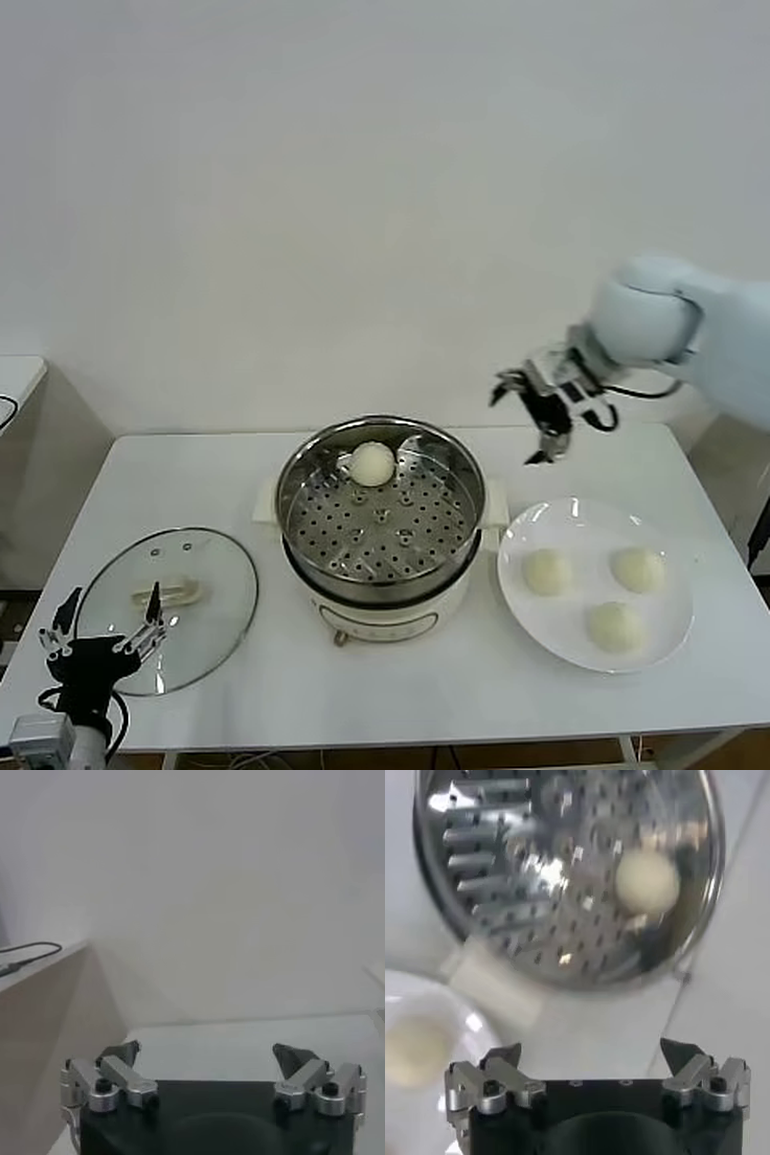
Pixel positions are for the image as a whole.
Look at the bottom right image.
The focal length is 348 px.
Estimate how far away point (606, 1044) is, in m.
0.54
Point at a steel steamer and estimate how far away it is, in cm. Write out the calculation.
Pixel: (445, 865)
Opposite edges: (426, 881), (722, 881)
Apparent size = 722 - 426 = 296 px
Real size ≈ 27.6 cm
Depth = focal length * real size / apparent size = 348 * 27.6 / 296 = 32.4 cm
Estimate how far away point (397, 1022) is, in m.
0.42
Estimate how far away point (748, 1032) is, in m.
0.63
